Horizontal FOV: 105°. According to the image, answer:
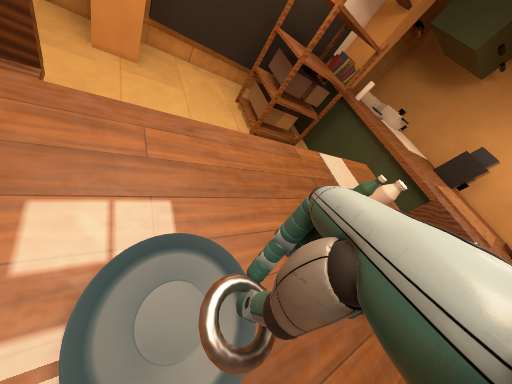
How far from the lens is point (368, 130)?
8.217 feet

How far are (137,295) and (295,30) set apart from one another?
348.0 centimetres

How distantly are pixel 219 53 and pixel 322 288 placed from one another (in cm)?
325.7

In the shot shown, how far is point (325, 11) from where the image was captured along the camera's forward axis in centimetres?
265.1

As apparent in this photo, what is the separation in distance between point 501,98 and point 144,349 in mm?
4829

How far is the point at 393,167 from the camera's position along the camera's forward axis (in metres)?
2.277

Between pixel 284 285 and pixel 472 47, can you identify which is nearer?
pixel 284 285

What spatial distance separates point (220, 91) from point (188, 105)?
2.544 feet

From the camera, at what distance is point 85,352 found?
28.7 centimetres

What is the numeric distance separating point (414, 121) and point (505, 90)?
41.79 inches

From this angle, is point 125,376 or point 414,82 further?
point 414,82

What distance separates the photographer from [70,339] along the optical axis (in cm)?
27.1

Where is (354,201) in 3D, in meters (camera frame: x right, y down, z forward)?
(0.049, 0.005, 0.099)

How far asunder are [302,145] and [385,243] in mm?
3294

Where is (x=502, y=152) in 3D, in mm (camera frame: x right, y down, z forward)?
(3571, -572, 2846)

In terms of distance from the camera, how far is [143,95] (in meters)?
1.849

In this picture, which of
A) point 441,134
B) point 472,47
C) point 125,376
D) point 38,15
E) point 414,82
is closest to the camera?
point 125,376

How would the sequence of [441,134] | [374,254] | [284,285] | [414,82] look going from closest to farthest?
[374,254], [284,285], [441,134], [414,82]

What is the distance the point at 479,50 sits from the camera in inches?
94.37

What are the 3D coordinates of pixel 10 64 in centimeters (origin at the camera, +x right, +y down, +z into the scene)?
(-101.9, -52.9, 81.6)

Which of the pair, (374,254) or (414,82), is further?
(414,82)

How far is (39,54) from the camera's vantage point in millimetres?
848

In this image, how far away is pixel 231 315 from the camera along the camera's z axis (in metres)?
0.426
